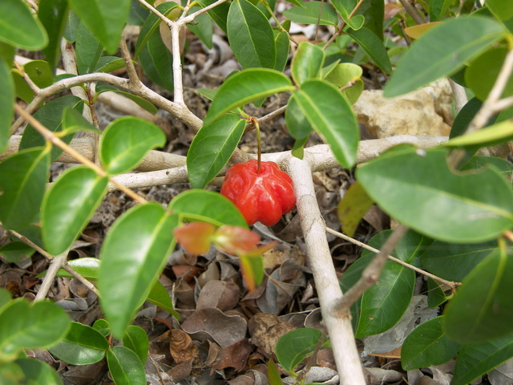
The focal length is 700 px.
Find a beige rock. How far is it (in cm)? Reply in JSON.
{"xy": [407, 111], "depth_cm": 37.5}
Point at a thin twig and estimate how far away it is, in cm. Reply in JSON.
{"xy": [393, 259], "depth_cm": 26.3}
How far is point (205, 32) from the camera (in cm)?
35.0
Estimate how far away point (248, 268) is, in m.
0.195
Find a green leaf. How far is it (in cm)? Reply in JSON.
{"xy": [133, 261], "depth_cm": 19.0}
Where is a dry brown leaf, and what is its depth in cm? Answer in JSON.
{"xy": [216, 326], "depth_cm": 31.6}
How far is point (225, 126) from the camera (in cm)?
26.1
